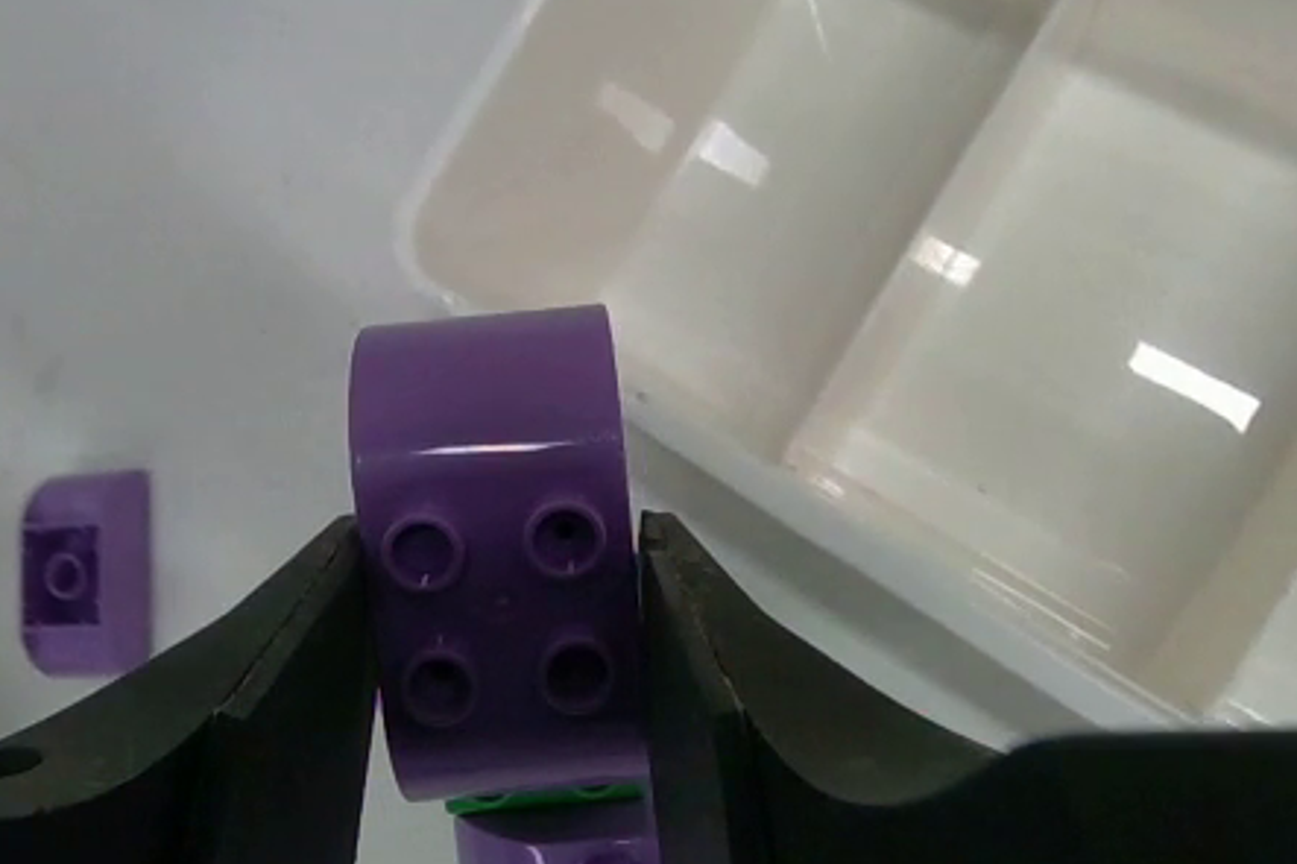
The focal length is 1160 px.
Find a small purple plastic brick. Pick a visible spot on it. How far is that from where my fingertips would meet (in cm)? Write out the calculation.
Where the fingertips would meet: pixel (512, 539), depth ≈ 14.9 cm
Small purple plastic brick: pixel (89, 519), depth ≈ 34.0 cm
Ahead = object depth - fingertip depth = 34.0 - 14.9 = 19.1 cm
Right of the fingertips ≈ -13.2 cm
Down from the fingertips ≈ 1.9 cm
Distance = √(ahead² + right² + down²) = √(19.1² + (-13.2)² + 1.9²) = 23.3 cm
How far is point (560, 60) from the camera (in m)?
0.24
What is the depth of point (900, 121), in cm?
29.2
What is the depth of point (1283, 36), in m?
0.23
